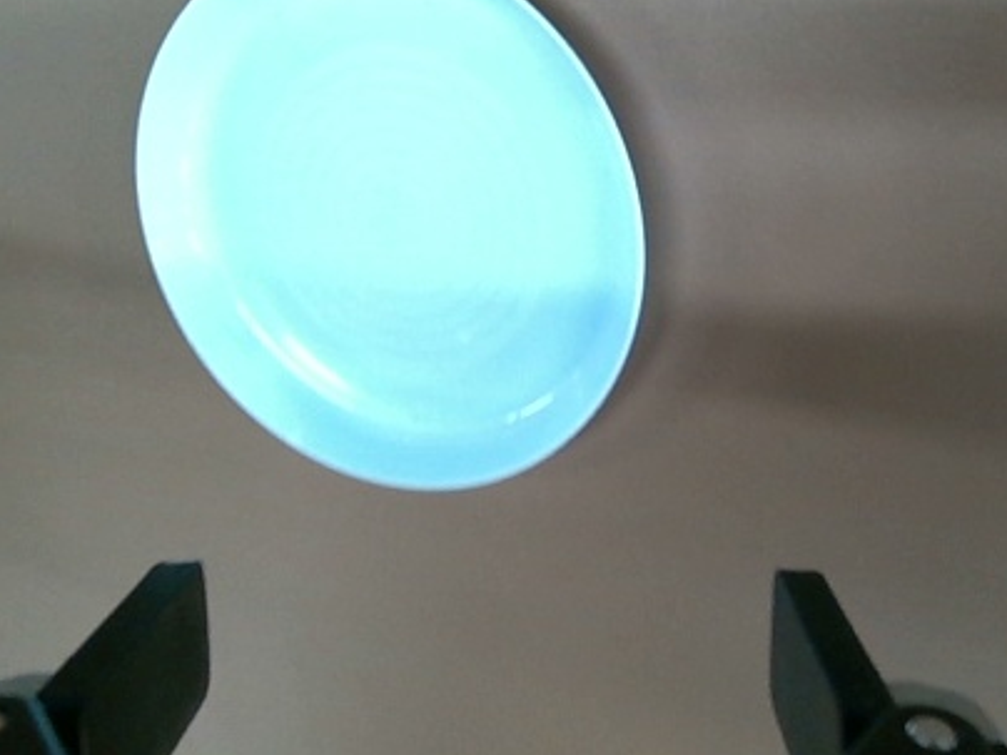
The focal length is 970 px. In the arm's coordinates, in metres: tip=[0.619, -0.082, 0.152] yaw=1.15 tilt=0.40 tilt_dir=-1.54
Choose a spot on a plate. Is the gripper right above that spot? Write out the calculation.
Plate: pixel (392, 220)
Where the gripper would land: (695, 307)
Offset right in the picture ≈ -0.103 m
Offset up in the picture ≈ 0.020 m
Picture right, in the arm's axes = (cos(yaw), sin(yaw)) = (cos(1.15), sin(1.15)) = (0.408, 0.913)
Picture up, in the arm's axes = (-sin(yaw), cos(yaw)) = (-0.913, 0.408)
Move = offset right × picture right + offset up × picture up = -0.103 × (0.408, 0.913) + 0.020 × (-0.913, 0.408) = (-0.060, -0.086) m
Target = tip + move = (0.619, -0.082) + (-0.060, -0.086) = (0.559, -0.168) m
Length of the move = √((-0.060)² + (-0.086)²) = 0.105 m
Lined up (within 0.02 m)? 0.105 ≥ 0.02, so no
